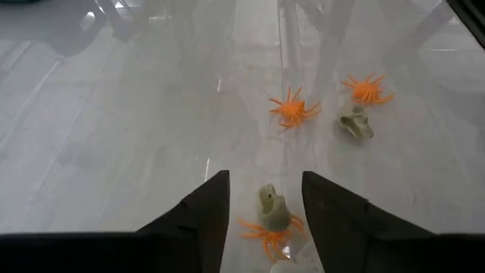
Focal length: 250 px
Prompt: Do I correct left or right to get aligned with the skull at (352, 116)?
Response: The answer is right.

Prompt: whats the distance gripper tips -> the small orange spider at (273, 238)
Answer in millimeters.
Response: I estimate 32 mm.

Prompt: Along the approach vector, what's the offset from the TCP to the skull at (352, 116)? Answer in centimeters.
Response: 4.5 cm more.

